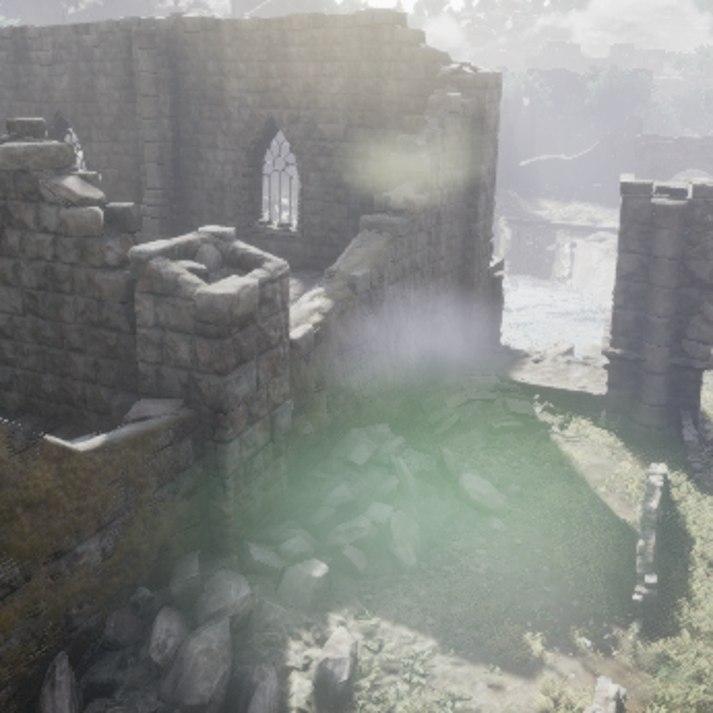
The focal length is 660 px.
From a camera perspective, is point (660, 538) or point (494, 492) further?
point (494, 492)

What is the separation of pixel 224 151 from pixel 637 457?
1370 centimetres

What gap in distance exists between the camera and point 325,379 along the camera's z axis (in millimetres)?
10902

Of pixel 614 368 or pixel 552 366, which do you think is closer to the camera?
pixel 614 368

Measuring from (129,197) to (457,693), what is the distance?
60.1ft

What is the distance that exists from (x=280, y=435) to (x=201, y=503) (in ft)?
4.26

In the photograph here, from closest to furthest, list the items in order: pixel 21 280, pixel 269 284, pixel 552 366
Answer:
pixel 269 284
pixel 21 280
pixel 552 366

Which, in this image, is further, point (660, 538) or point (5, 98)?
point (5, 98)

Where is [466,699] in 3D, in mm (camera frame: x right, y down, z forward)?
(1169, 3420, 7426)

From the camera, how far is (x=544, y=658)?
798cm

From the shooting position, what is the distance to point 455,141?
1441 centimetres

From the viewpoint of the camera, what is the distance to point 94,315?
9284mm

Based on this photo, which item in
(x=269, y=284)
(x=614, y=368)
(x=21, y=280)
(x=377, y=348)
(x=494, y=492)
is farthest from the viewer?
(x=614, y=368)

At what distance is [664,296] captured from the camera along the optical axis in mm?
13301

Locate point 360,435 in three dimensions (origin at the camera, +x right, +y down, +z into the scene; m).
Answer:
(0.12, 1.25, 11.82)

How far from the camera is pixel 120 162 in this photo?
2111 cm

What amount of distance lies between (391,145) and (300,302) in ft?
24.2

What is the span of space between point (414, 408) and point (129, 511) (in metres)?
7.87

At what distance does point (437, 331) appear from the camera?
15310mm

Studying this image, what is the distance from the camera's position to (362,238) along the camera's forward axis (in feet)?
41.7

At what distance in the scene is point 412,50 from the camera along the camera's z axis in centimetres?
1540

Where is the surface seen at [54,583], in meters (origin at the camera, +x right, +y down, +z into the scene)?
(-2.81, 2.05, 7.06)

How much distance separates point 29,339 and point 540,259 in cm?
3461
